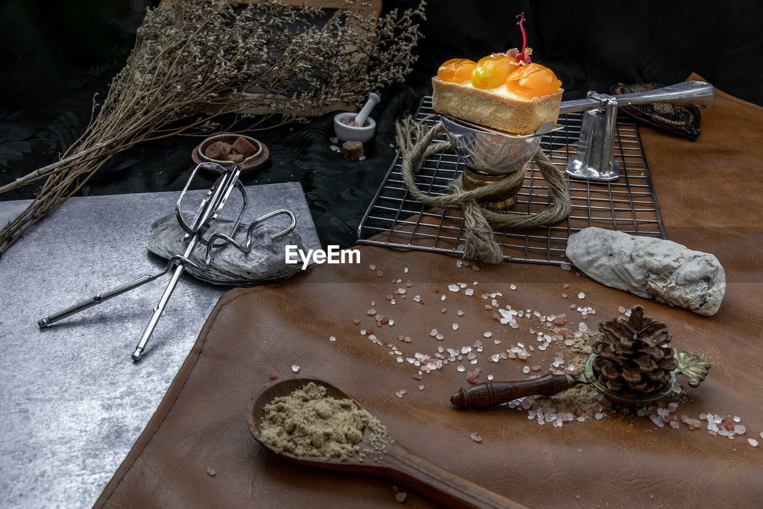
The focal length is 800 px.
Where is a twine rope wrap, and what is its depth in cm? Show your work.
Location: (471, 197)
Endpoints: (397, 141), (552, 223)
Apparent span = √((552 − 397)² + (223 − 141)²) = 175 px
Real span ≈ 14.3 cm
Distance = focal length × real span / apparent span = 800 × 14.3 / 175 = 65.4 cm
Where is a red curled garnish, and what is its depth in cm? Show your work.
Location: (525, 49)
Endpoints: (522, 13), (524, 64)
Apparent span = √((524 − 522)² + (64 − 13)²) = 51 px
Real span ≈ 4.0 cm
Distance = focal length × real span / apparent span = 800 × 4.0 / 51 = 62.7 cm
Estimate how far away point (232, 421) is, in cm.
49.2
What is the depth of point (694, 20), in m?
0.864
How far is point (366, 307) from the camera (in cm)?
58.0
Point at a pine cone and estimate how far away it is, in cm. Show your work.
Location: (633, 354)
Endpoints: (630, 310), (637, 396)
Apparent span = √((637 − 630)² + (396 − 310)²) = 86 px
Real span ≈ 5.2 cm
Distance = focal length × real span / apparent span = 800 × 5.2 / 86 = 48.4 cm
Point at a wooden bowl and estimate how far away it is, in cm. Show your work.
Location: (230, 140)
Endpoints: (193, 150), (269, 155)
Apparent span = √((269 − 193)² + (155 − 150)²) = 76 px
Real span ≈ 7.0 cm
Distance = focal length × real span / apparent span = 800 × 7.0 / 76 = 73.7 cm
